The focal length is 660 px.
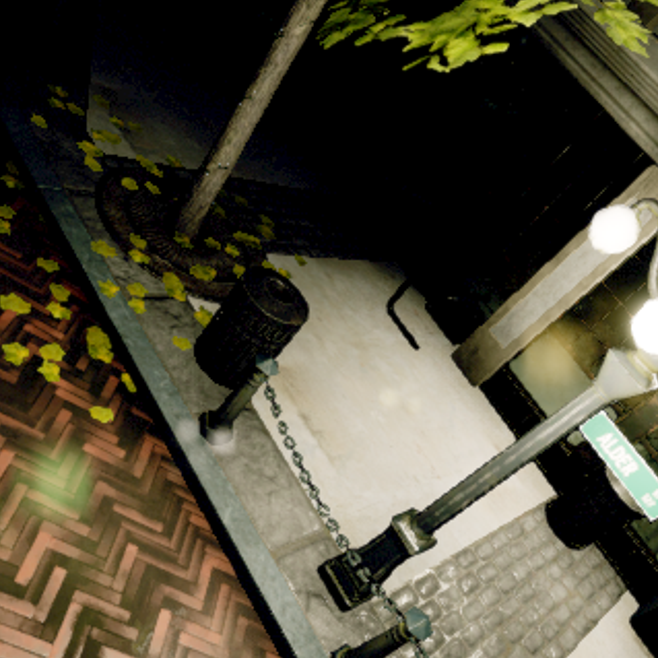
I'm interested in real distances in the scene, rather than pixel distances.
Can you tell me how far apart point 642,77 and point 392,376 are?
12.7 ft

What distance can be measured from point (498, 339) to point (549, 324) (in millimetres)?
619

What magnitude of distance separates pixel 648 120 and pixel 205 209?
459cm

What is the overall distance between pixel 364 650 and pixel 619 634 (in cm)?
377

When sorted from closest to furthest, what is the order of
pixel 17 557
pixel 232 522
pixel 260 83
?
pixel 17 557
pixel 232 522
pixel 260 83

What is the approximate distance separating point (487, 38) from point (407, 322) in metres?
3.51

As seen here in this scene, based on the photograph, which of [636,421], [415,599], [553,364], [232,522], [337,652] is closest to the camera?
[337,652]

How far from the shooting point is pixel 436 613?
16.7 feet

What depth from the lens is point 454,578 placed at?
18.1 feet

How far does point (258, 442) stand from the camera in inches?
208

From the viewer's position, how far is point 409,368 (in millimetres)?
7557

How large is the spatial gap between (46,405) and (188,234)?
264 centimetres

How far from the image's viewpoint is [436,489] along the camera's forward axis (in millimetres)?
6263

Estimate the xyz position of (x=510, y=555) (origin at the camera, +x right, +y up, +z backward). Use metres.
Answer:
(1.77, -2.24, -6.24)

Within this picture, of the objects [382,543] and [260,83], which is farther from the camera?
[260,83]

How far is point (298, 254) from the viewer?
7801 mm

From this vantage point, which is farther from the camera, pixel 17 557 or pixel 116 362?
pixel 116 362

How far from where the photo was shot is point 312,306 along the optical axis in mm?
7215

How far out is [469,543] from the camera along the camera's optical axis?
5988mm

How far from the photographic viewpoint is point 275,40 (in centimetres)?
566

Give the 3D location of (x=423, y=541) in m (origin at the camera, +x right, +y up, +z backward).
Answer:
(0.63, -1.43, -4.26)

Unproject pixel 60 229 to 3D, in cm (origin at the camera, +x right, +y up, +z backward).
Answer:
(-225, 79, -565)

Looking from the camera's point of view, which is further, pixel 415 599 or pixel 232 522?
pixel 415 599
